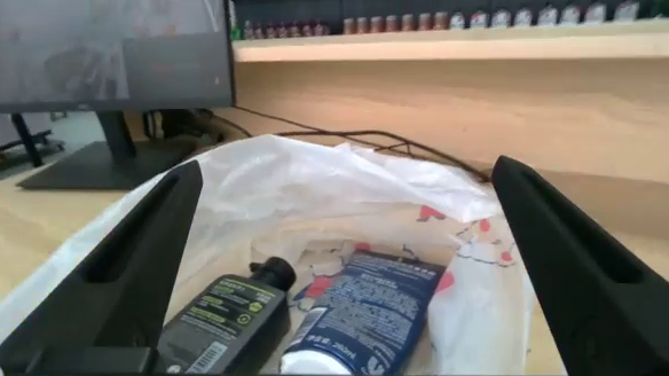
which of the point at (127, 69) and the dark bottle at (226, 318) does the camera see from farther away point at (127, 69)
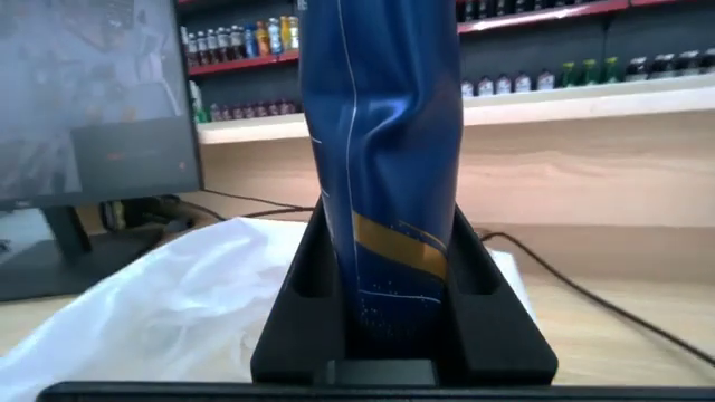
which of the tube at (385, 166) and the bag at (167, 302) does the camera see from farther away bag
